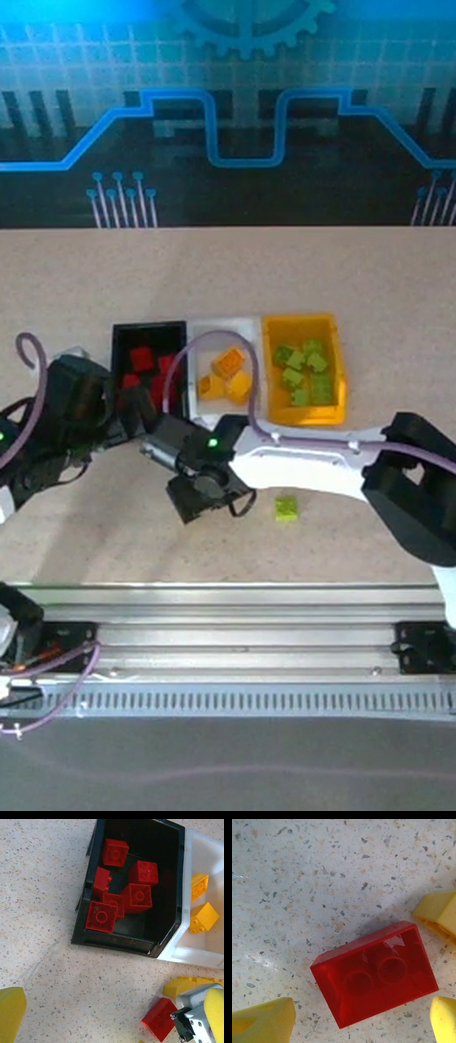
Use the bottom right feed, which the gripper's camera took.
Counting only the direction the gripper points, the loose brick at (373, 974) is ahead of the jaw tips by 0.6cm.
